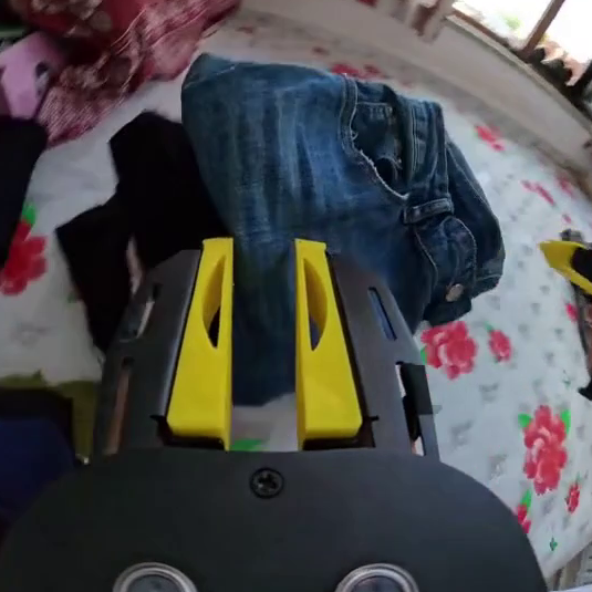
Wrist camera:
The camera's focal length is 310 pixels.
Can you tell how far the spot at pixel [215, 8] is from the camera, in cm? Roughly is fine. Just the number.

87

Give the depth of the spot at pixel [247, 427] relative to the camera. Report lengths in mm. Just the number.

401

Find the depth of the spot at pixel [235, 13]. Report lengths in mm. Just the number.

1033

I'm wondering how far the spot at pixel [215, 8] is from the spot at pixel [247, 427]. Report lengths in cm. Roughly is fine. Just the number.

143

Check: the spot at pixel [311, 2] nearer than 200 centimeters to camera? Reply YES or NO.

YES.

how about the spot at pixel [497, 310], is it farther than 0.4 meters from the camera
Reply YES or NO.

YES.

